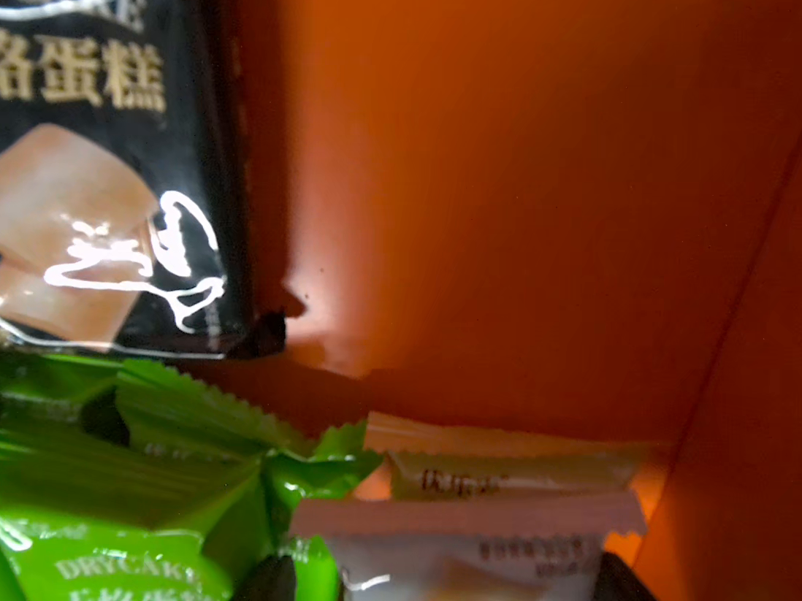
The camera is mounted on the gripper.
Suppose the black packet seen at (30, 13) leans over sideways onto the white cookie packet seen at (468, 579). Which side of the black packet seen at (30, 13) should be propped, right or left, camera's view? Right.
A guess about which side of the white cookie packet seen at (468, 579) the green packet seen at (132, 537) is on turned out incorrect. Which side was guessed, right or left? Right.
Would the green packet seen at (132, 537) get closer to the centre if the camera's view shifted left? Yes.
